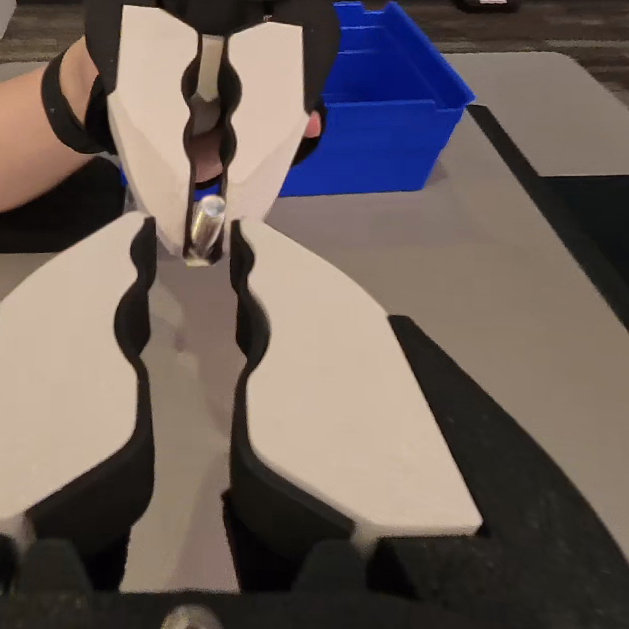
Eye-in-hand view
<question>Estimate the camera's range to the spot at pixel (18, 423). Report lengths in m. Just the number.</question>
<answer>0.07</answer>
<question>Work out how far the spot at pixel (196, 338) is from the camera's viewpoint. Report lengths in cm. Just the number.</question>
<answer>39</answer>
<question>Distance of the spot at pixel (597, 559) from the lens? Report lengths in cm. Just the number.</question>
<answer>7</answer>
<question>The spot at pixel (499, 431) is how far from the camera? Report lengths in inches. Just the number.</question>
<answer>3</answer>
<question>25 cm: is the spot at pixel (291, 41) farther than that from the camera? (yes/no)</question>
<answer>no</answer>
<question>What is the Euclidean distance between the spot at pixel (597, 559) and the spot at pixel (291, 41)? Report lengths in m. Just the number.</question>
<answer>0.17</answer>
